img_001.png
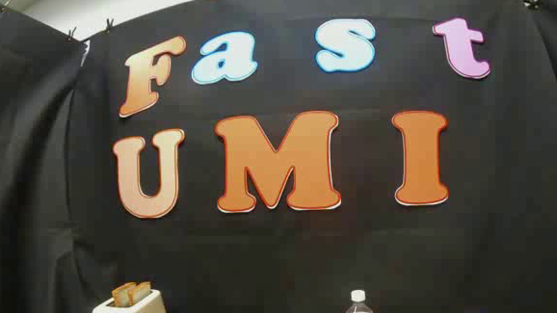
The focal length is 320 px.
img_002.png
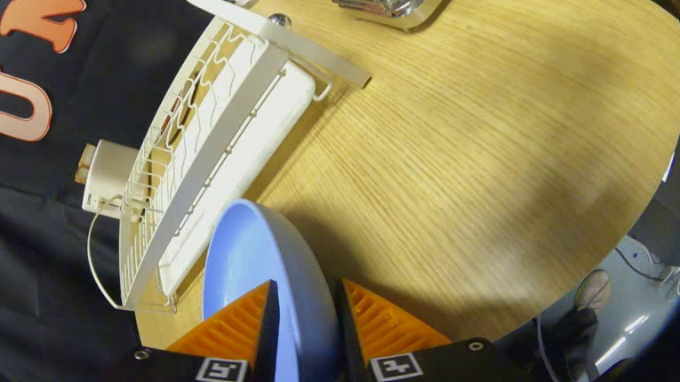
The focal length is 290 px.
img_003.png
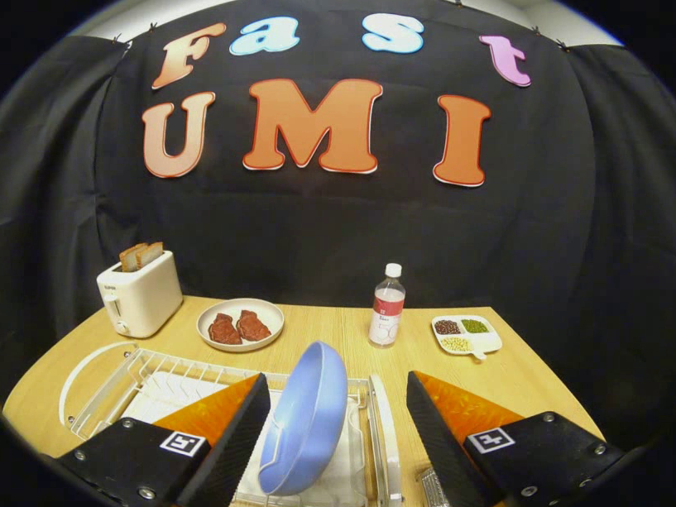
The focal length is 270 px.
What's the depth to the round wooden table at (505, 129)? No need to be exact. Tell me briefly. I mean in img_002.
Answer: Close to 112 millimetres.
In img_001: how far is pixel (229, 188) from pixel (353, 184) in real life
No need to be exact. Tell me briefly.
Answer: Straight line: 330 millimetres.
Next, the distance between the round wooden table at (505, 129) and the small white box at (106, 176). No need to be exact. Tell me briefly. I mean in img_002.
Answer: Close to 652 millimetres.
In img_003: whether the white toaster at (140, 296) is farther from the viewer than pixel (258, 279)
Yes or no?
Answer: no
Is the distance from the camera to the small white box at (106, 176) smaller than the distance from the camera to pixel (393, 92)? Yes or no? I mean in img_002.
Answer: no
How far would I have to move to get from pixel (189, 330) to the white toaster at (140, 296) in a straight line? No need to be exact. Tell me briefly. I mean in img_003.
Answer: Roughly 140 millimetres in a straight line.
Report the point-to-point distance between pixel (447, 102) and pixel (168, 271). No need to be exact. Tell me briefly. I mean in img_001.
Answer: I'd say 980 millimetres.
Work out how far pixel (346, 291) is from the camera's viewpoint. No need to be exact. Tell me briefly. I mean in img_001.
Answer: Around 733 millimetres.
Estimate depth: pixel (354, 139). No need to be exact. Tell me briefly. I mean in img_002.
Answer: Pixel (354, 139) sits about 172 millimetres away.
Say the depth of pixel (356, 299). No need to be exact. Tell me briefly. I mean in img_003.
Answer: The depth is 727 millimetres.
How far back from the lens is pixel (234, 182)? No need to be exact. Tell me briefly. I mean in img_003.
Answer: Roughly 652 millimetres from the viewpoint.
